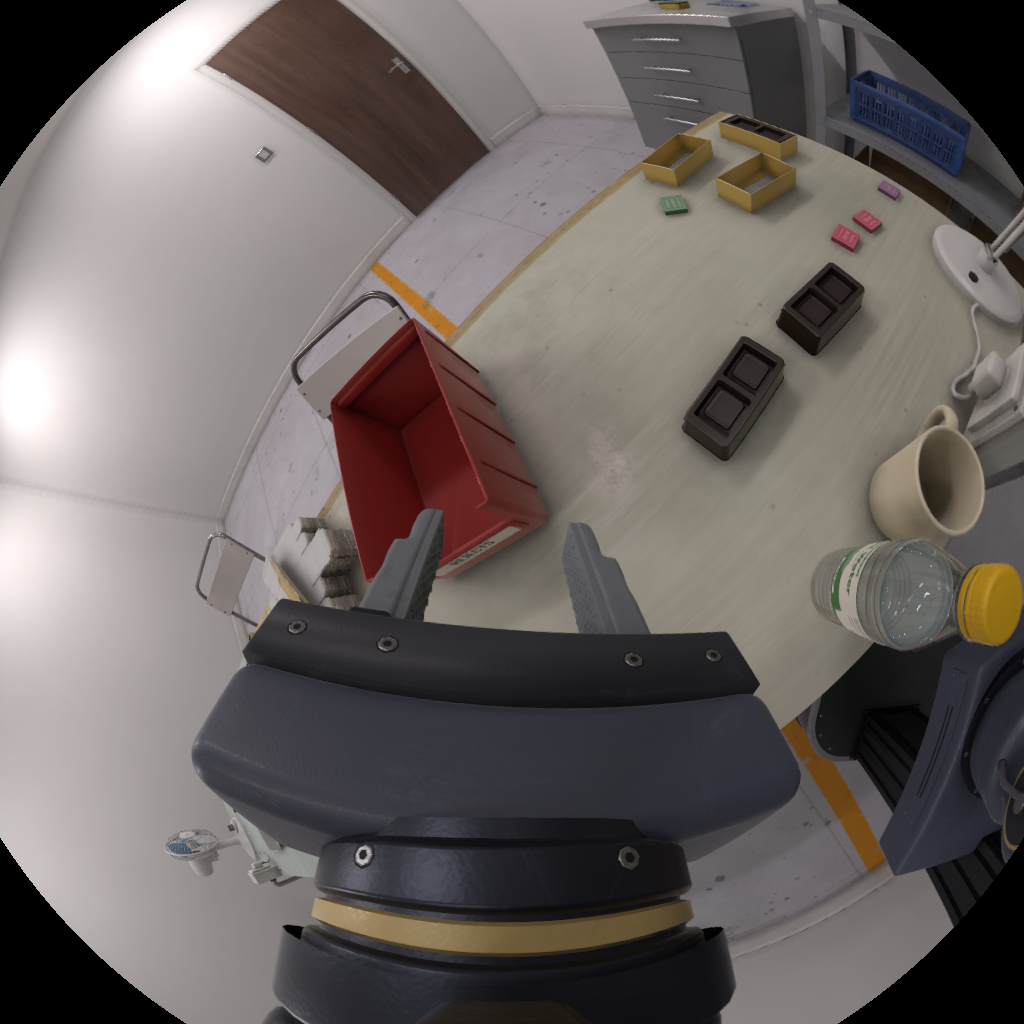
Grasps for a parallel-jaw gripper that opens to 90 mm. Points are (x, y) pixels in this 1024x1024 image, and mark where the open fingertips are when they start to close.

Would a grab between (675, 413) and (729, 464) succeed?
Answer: No

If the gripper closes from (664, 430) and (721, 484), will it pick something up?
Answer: No

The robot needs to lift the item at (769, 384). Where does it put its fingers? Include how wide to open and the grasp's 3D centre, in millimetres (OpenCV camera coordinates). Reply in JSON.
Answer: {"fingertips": [[704, 379], [766, 423]], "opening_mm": 73, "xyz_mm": [208, -104, 286]}

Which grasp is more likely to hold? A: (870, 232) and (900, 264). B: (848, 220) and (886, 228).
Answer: B

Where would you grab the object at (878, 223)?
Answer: [[852, 210], [881, 238]]

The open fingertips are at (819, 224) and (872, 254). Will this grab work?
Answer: Yes

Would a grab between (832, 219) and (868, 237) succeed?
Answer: No

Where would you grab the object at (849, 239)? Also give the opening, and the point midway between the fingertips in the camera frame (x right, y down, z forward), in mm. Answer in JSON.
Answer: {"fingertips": [[827, 229], [863, 249]], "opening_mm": 54, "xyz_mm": [407, -332, 218]}

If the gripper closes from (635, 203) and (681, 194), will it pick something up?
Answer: No

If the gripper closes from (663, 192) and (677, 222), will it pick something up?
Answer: Yes

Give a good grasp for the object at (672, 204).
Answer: [[654, 209], [692, 204]]

